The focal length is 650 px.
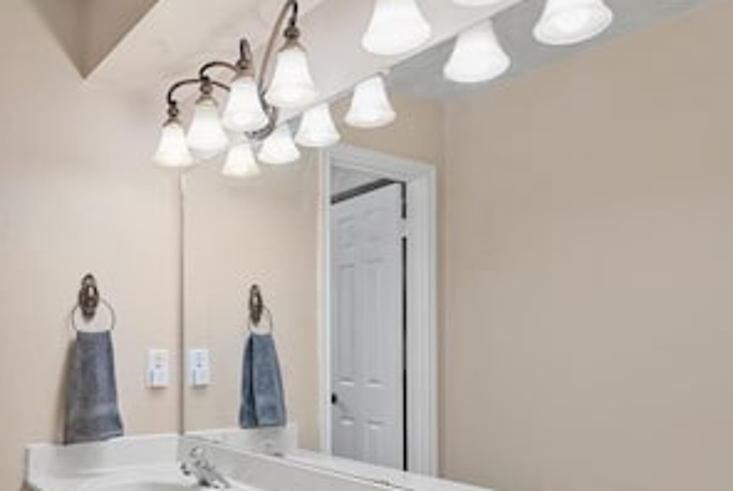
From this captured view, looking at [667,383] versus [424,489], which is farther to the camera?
[424,489]

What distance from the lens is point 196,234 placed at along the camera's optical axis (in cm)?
224

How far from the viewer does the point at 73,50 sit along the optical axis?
2143mm

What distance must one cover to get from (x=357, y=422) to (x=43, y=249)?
3.82 ft

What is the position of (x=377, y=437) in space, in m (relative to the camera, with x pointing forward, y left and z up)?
(1.50, -0.02, -0.45)

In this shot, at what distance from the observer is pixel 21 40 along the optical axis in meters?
2.03

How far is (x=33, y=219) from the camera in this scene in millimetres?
1934

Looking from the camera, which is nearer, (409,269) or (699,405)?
(699,405)

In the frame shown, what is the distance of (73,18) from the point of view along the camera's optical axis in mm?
2159

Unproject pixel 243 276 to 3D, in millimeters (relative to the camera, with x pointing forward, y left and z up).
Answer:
(2048, 402, -104)

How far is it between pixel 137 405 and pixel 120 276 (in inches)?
17.6

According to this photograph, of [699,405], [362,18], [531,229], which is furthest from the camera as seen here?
[362,18]

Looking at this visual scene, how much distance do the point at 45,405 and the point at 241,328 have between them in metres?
0.68

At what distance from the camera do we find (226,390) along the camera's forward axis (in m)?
2.04

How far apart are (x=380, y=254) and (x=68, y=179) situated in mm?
1162

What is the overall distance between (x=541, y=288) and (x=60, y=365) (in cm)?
150

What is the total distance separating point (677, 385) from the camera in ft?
3.39

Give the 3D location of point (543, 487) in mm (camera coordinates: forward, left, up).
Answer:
(1193, -304, -437)

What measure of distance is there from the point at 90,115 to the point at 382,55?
1.11 m

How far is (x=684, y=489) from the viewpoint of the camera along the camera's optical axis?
1028mm

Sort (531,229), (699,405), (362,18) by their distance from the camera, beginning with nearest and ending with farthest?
(699,405) < (531,229) < (362,18)

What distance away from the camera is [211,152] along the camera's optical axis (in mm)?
2049

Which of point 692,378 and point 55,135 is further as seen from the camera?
point 55,135
